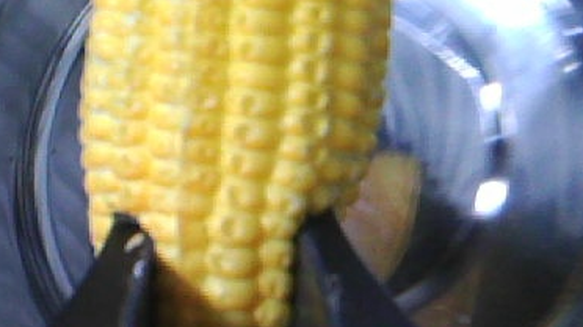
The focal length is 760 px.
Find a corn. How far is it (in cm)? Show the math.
Position in the image: (232, 93)
Opposite edges: (86, 59), (382, 80)
Size in pixels = √((382 − 86)² + (80 − 59)²) = 297 px
Real size ≈ 4.1 cm
Distance = focal length × real size / size in pixels = 760 × 4.1 / 297 = 10.5 cm
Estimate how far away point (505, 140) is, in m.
0.25
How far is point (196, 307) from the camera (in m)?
0.09
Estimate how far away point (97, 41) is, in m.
0.11
